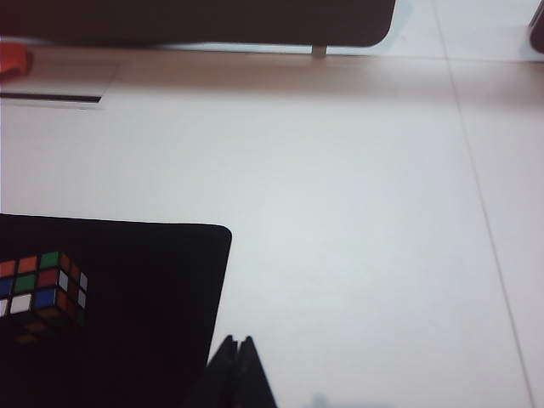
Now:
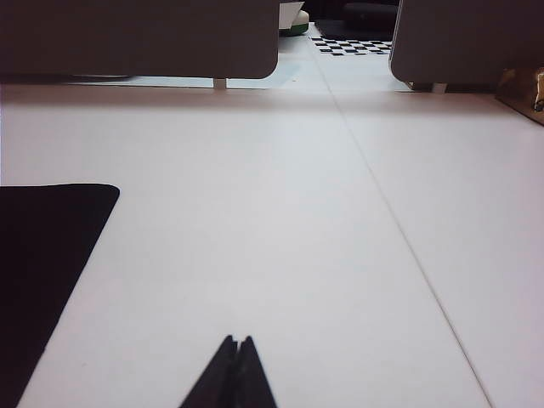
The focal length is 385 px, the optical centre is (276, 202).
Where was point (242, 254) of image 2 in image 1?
[348, 332]
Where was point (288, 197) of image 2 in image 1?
[393, 251]
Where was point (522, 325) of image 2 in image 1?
out of view
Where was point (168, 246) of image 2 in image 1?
[280, 312]
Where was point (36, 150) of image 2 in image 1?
[149, 163]
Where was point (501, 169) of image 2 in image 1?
out of view
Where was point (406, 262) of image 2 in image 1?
[511, 361]
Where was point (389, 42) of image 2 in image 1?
out of view
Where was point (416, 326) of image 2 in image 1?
out of view
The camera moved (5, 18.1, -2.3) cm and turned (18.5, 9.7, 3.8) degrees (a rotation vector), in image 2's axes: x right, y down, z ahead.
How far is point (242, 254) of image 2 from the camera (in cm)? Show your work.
In image 1: (348, 332)
Lens distortion: small
Without the rotation = (348, 332) rotated by (-18.5, -9.7, -3.8) degrees = (303, 485)
Disparity in y = 485 - 254 = 231 px
Pixels from centre = 485 - 202 = 283 px
Depth = (focal length * move down - pixels from centre * move ahead) / disparity = (385 * 18.1 - 283 * (-2.3)) / 231 = (6968.5 - (-650.9)) / 231 = 7619.4 / 231 = 33.0 cm
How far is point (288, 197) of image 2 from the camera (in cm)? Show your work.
In image 1: (393, 251)
Lens distortion: small
Without the rotation = (393, 251) rotated by (-18.5, -9.7, -3.8) degrees = (339, 377)
Disparity in y = 377 - 197 = 180 px
Pixels from centre = 377 - 202 = 175 px
Depth = (focal length * move down - pixels from centre * move ahead) / disparity = (385 * 18.1 - 175 * (-2.3)) / 180 = (6968.5 - (-402.5)) / 180 = 7371 / 180 = 41.0 cm
